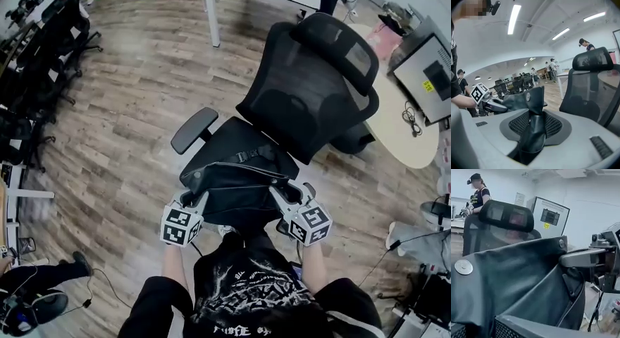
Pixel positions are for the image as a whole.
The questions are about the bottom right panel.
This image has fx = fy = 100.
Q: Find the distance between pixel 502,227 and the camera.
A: That's 2.2 ft.
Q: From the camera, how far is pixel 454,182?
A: Maybe 8.8 ft.
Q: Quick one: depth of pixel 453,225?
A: Approximately 3.0 ft.
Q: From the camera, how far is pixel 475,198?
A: Depth: 5.0 ft.
